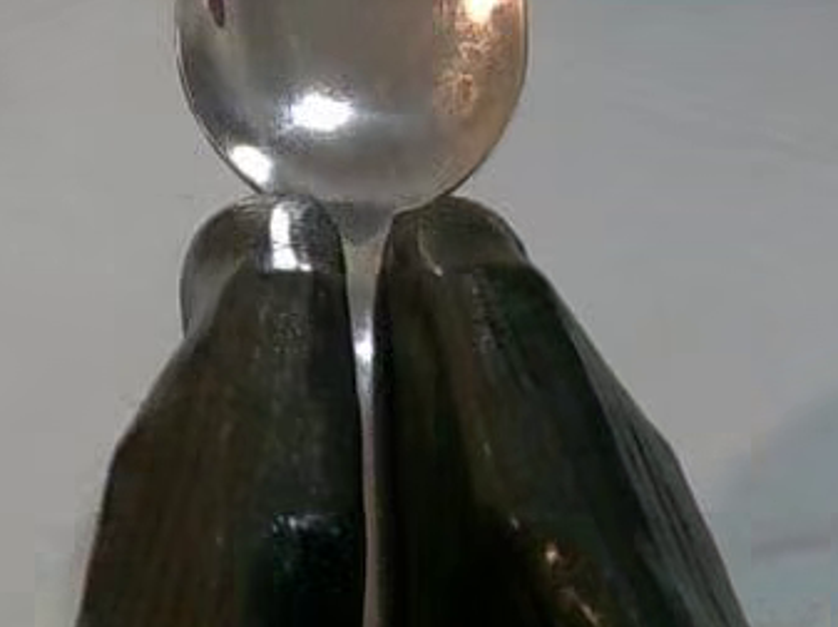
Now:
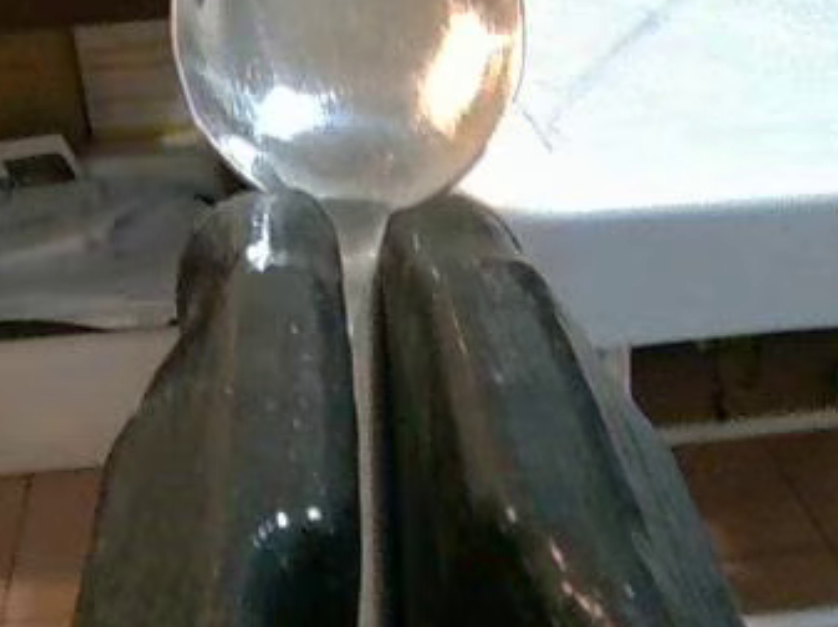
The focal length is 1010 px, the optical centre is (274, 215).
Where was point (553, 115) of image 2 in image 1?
out of view
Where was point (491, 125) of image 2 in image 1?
moved
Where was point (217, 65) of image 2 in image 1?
moved
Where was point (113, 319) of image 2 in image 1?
out of view
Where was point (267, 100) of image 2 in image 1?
moved
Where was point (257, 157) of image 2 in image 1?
moved
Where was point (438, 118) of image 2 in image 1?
moved
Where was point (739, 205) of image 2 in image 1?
out of view
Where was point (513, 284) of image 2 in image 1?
on the gripper
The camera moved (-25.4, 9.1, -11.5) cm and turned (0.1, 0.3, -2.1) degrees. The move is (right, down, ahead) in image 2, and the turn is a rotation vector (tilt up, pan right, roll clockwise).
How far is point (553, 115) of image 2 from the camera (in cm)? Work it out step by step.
In image 1: out of view, so can't triangulate
Depth by eye ≈ 27.6 cm
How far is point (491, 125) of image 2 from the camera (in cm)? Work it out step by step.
In image 1: it moved, so can't triangulate
Depth by eye ≈ 11.6 cm
